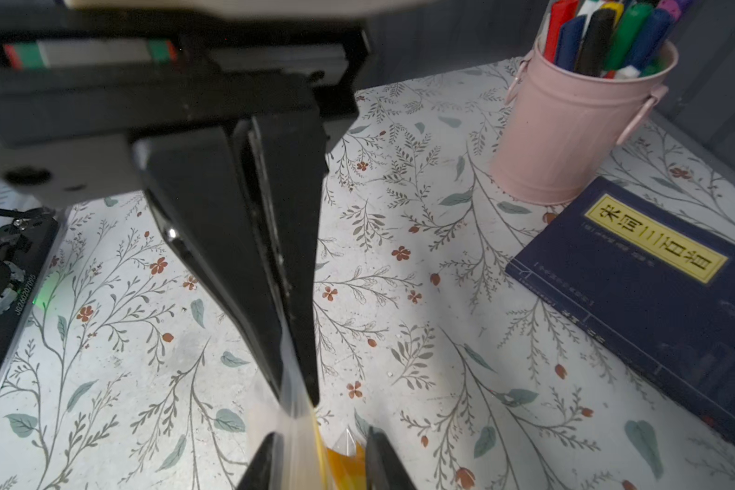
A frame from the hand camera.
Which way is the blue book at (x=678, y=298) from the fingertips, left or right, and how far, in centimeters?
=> Right by 25.4 centimeters.
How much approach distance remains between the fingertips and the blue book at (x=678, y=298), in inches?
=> 5.4 inches.
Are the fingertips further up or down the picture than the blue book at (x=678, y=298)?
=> Down.
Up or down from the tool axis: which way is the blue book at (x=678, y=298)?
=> Down.
